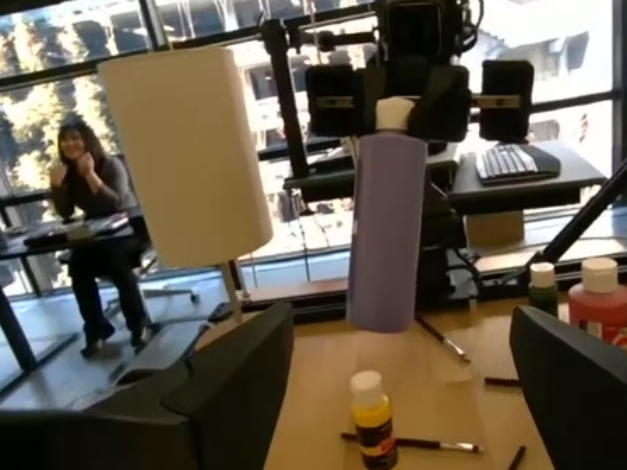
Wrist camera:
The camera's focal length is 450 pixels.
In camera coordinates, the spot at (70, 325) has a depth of 3.2 metres.
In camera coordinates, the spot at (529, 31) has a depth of 2.9 metres.
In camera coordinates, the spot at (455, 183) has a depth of 1.1 metres.
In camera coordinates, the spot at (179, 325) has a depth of 2.9 metres.
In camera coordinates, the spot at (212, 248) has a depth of 0.6 metres.
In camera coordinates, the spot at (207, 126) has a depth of 0.5 metres.
